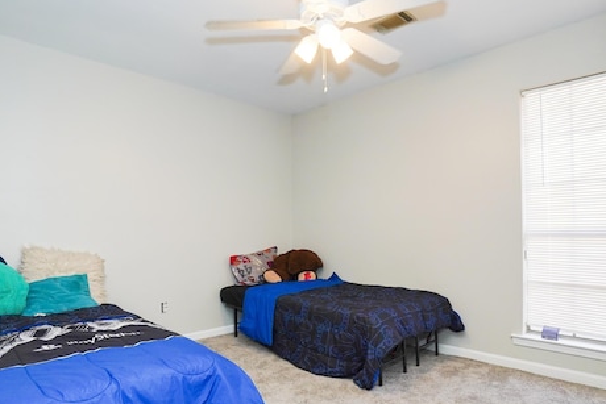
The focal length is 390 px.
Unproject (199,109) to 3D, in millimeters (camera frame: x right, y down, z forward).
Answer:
(-1110, -982, 4322)

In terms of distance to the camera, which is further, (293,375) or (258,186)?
(258,186)

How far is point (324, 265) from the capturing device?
4.66 metres

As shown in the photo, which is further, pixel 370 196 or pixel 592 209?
pixel 370 196

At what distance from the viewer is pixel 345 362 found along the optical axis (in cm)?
292

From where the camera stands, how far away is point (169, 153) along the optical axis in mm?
4064

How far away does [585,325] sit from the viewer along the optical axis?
9.24 feet

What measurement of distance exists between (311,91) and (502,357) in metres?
3.20

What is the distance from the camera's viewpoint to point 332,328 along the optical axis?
299 cm

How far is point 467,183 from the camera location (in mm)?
3456

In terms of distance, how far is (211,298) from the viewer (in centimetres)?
423

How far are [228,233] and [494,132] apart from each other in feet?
9.46

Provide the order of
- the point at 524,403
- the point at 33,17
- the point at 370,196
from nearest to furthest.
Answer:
the point at 524,403 → the point at 33,17 → the point at 370,196

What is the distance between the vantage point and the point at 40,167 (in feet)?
10.8

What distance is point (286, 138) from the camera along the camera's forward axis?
518 cm

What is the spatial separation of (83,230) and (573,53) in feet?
13.8

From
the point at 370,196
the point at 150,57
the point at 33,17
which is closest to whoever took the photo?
the point at 33,17

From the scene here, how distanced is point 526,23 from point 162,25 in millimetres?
2710

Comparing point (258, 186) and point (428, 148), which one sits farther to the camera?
point (258, 186)

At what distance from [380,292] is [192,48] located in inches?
106

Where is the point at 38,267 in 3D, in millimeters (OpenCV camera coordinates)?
(-2054, 521, 3061)

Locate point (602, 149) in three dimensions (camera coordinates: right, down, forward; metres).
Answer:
(2.18, -0.38, 2.83)

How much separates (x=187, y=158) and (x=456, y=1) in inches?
112
